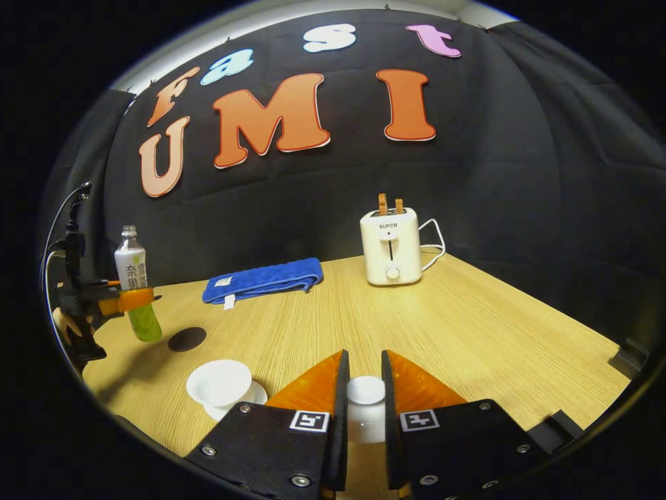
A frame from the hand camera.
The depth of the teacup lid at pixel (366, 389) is 3.9 in.
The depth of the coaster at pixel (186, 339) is 14.5 in.
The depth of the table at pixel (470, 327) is 10.6 in.
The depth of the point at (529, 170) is 18.0 in.
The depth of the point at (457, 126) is 23.0 in.
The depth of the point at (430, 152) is 25.2 in.
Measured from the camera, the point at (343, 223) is 29.2 in away.
